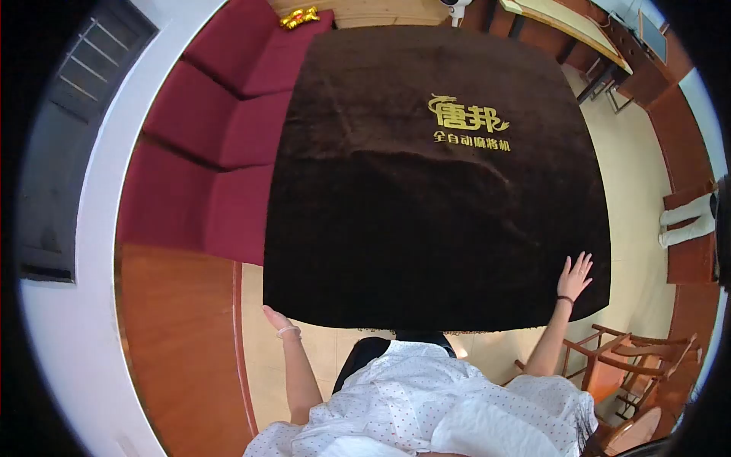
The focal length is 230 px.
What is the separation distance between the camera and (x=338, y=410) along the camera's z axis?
8.41 inches

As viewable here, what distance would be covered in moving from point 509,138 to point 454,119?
159 mm

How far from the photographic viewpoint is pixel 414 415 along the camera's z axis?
19.3 cm

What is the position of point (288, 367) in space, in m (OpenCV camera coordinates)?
(-0.184, 0.276, 0.399)

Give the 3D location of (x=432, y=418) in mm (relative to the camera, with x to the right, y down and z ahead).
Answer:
(58, 197, 187)

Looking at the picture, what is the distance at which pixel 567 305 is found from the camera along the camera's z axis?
1.287 ft

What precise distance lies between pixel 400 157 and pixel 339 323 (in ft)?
1.39

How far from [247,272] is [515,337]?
1.81 m

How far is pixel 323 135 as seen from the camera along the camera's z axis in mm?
556

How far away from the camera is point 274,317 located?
501 millimetres

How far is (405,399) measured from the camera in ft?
0.70

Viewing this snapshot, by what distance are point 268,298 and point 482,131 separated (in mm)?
704

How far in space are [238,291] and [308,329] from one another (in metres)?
0.55

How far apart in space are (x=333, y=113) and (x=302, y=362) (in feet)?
2.03

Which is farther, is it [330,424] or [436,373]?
[436,373]

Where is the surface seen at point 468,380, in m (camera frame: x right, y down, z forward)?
(0.110, 0.177, 0.227)

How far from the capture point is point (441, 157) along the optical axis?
520 millimetres

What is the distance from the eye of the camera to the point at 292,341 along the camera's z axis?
0.45m

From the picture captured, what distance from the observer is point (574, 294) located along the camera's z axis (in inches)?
15.69
